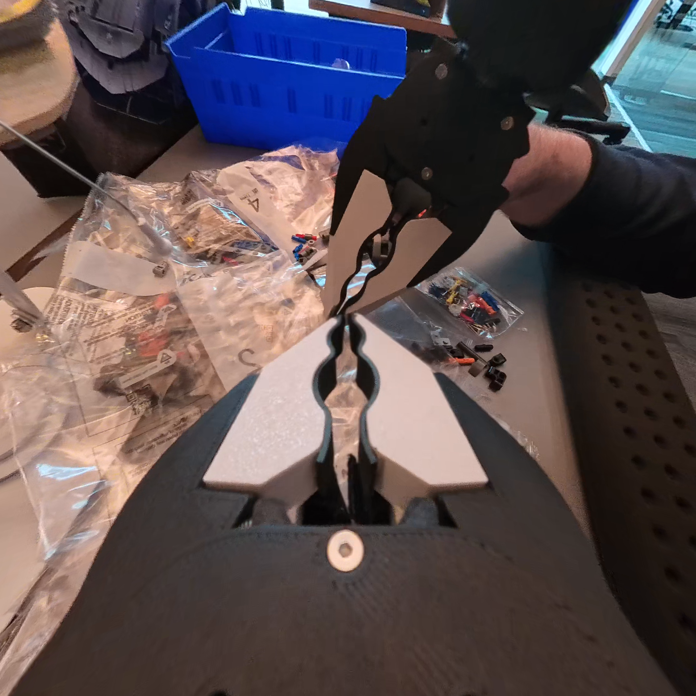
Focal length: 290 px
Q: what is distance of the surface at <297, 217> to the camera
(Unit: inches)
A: ~13.4 inches
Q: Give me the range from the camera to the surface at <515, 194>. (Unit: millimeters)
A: ~233 millimeters
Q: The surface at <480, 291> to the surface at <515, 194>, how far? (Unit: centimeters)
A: ~9.7 centimeters
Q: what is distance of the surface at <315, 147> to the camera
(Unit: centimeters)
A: ~38.4 centimeters
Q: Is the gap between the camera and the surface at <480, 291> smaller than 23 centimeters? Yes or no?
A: no
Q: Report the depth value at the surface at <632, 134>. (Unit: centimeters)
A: ~239.1 centimeters
